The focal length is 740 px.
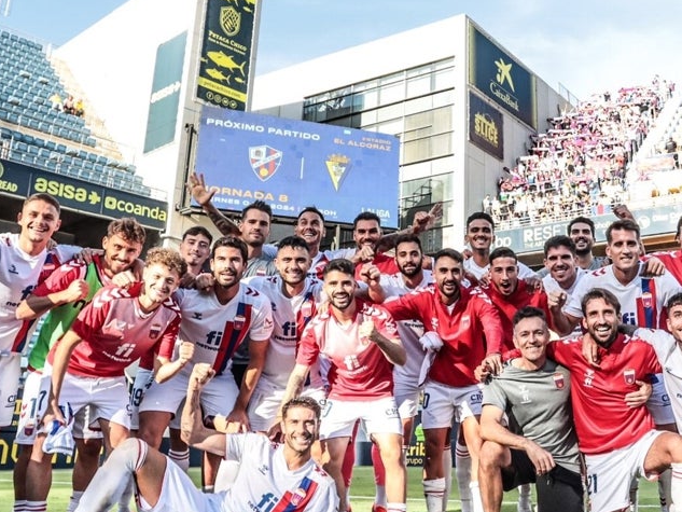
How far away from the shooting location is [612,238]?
5.83 m

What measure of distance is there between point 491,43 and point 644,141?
7.56m

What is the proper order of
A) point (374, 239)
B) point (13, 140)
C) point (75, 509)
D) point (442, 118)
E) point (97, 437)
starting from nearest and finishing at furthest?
1. point (75, 509)
2. point (97, 437)
3. point (374, 239)
4. point (13, 140)
5. point (442, 118)

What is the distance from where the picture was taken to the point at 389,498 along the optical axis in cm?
527

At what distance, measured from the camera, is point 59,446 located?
16.4 feet

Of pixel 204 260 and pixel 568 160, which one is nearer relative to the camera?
pixel 204 260

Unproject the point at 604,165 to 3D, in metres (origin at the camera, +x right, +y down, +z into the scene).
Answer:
(10.36, -3.55, 27.96)

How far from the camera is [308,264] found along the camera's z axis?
641cm

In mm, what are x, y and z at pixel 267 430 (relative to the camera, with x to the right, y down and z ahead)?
(-587, 1432, 6251)

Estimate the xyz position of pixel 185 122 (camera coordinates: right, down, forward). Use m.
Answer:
(-5.10, -4.47, 25.00)

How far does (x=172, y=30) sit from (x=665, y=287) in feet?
79.5

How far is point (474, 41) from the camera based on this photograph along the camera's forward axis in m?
28.8

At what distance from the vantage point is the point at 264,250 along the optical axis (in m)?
7.70

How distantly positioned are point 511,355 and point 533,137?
2799 centimetres

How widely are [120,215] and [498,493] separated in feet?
58.6

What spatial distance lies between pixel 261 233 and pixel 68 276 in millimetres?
1919

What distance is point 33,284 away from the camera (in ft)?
18.0

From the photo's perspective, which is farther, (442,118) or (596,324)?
(442,118)

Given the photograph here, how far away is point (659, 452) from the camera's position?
15.3 ft

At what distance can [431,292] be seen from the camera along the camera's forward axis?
604cm

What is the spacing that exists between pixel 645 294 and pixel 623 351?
3.93ft

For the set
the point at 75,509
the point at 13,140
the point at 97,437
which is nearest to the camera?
the point at 75,509

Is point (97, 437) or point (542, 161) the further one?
point (542, 161)
